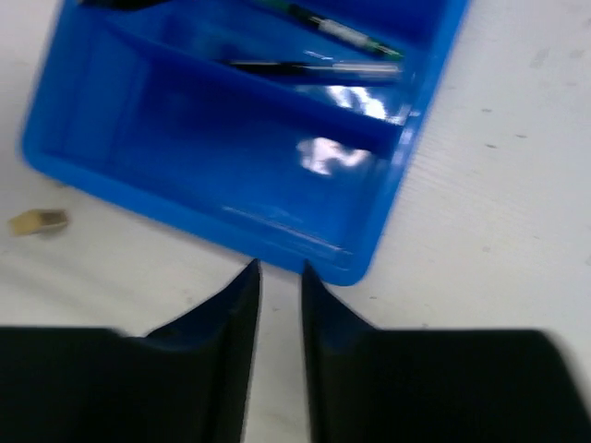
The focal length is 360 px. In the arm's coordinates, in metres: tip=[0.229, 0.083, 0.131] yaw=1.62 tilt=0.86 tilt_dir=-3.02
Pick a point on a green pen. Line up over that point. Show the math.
Green pen: at (305, 16)
Going straight down, the gripper lands at: (289, 256)
Offset right in the picture ≈ 0.002 m
Offset up in the picture ≈ 0.163 m
Picture right, in the arm's axes = (cos(yaw), sin(yaw)) = (cos(1.62), sin(1.62)) = (-0.049, 0.999)
Picture up, in the arm's axes = (-sin(yaw), cos(yaw)) = (-0.999, -0.049)
Move = offset right · picture right + offset up · picture up = 0.002 · (-0.049, 0.999) + 0.163 · (-0.999, -0.049) = (-0.163, -0.006) m
Goal = tip + move = (0.229, 0.083) + (-0.163, -0.006) = (0.066, 0.077) m
Distance to move = √((-0.163)² + (-0.006)²) = 0.163 m
Already lined up (within 0.02 m)? 0.163 ≥ 0.02, so no
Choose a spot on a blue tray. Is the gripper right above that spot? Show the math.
Blue tray: at (282, 173)
Going straight down, the gripper lands at: (289, 256)
Offset right in the picture ≈ -0.013 m
Offset up in the picture ≈ 0.053 m
Picture right, in the arm's axes = (cos(yaw), sin(yaw)) = (cos(1.62), sin(1.62)) = (-0.049, 0.999)
Picture up, in the arm's axes = (-sin(yaw), cos(yaw)) = (-0.999, -0.049)
Move = offset right · picture right + offset up · picture up = -0.013 · (-0.049, 0.999) + 0.053 · (-0.999, -0.049) = (-0.052, -0.016) m
Goal = tip + move = (0.229, 0.083) + (-0.052, -0.016) = (0.177, 0.067) m
Distance to move = √((-0.052)² + (-0.016)²) = 0.054 m
Lined up (within 0.02 m)? 0.054 ≥ 0.02, so no
